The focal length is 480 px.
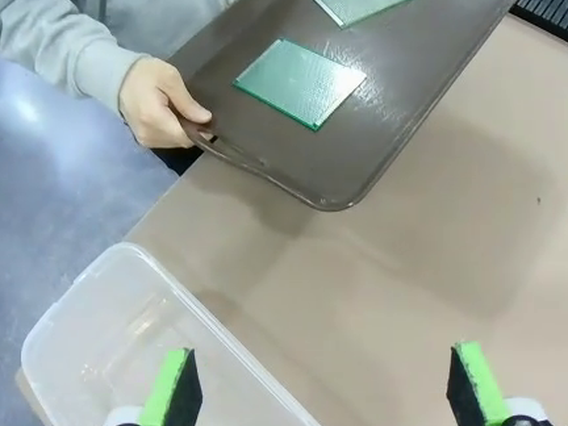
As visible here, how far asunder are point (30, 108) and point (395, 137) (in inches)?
83.21

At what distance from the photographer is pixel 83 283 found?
0.499 metres

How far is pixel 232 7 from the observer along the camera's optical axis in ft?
1.714

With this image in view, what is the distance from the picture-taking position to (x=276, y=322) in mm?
536

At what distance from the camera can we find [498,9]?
436 millimetres

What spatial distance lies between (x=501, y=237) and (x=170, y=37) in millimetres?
508

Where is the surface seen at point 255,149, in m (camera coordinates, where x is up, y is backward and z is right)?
(0.060, -0.442, -0.027)

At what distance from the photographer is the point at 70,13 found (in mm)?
493

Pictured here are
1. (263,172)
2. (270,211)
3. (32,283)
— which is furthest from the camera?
(32,283)

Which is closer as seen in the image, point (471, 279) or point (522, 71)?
point (471, 279)

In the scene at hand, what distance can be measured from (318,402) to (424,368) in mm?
121

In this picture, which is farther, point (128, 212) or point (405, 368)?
point (128, 212)

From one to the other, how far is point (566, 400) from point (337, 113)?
39.8 cm

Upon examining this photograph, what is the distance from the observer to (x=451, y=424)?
45.0 cm

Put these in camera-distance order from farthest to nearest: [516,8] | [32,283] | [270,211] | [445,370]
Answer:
[32,283]
[516,8]
[270,211]
[445,370]

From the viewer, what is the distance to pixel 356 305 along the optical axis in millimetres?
527

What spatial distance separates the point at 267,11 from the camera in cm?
53.2

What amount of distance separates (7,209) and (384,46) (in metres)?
1.827

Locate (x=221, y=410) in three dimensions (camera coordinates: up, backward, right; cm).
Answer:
(-22.2, -50.2, -7.3)

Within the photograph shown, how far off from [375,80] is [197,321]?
1.114 feet

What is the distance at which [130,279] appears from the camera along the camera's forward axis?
0.552 m

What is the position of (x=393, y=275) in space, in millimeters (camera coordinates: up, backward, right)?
(-72, -534, 126)

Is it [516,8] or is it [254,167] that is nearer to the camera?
[254,167]
